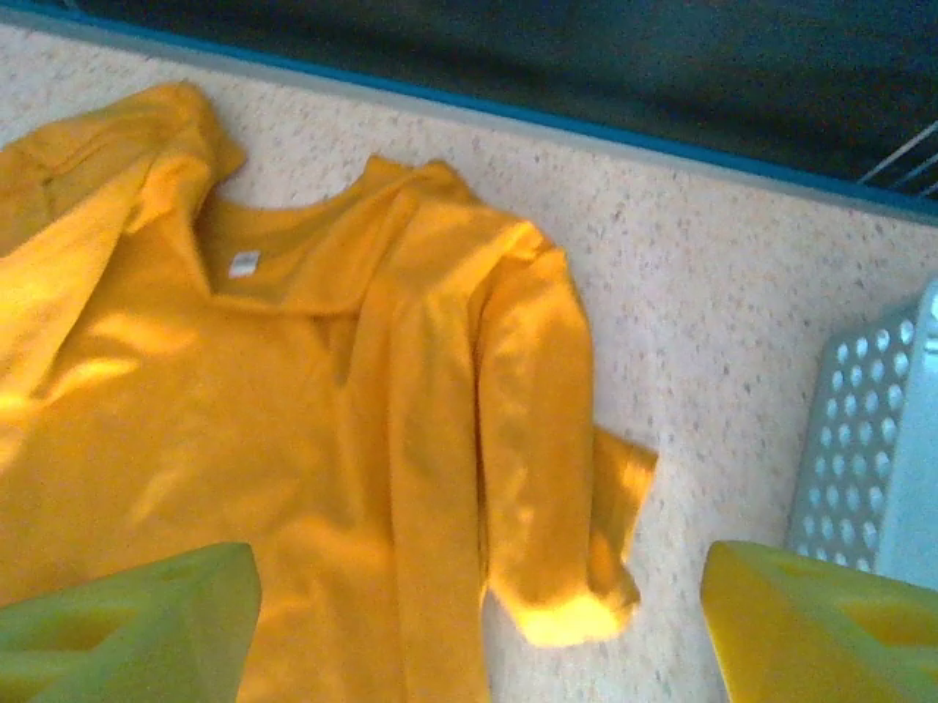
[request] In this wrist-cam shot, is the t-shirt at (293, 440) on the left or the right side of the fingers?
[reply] Left, judging by the image.
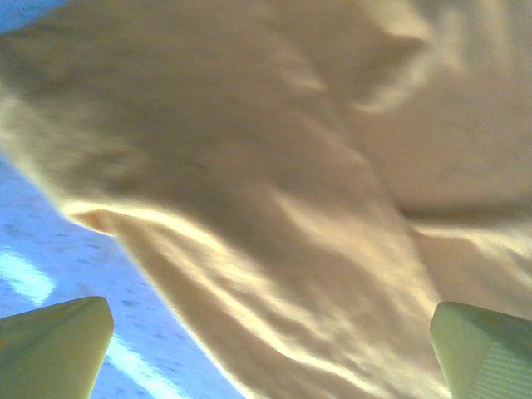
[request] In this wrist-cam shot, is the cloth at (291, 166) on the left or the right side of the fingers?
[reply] Right, judging by the image.
